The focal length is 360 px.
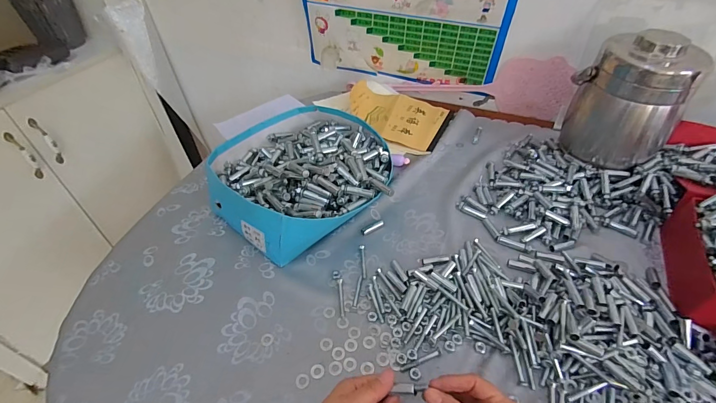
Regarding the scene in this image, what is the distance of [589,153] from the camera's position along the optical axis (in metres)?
0.649

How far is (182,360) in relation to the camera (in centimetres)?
44.2

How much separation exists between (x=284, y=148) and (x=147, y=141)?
0.843 meters

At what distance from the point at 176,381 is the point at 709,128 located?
93.5cm

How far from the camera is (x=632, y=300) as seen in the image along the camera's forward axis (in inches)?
18.63

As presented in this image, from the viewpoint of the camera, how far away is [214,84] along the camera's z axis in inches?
45.41

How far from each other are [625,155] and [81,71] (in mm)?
1337

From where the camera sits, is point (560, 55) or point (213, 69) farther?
point (213, 69)

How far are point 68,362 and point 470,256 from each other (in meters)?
0.549

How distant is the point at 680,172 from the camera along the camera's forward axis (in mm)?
594

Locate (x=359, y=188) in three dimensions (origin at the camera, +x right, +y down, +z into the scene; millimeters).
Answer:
(3, -20, 535)

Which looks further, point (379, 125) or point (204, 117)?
point (204, 117)

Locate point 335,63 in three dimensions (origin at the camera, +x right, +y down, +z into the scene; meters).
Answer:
(-0.059, -0.356, 0.921)

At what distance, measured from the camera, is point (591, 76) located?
0.598 meters

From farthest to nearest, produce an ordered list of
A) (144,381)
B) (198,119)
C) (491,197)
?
(198,119)
(491,197)
(144,381)

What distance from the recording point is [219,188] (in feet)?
1.840

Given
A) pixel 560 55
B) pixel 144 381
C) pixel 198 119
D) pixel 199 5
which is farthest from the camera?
pixel 198 119

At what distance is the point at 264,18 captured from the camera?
0.943 metres

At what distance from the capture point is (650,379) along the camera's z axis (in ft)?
1.345

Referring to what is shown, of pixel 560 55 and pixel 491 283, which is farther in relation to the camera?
pixel 560 55

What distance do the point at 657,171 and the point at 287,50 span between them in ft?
2.885

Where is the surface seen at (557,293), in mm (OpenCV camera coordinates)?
(264, 122, 472)

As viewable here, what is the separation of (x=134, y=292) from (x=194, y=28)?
0.868 m
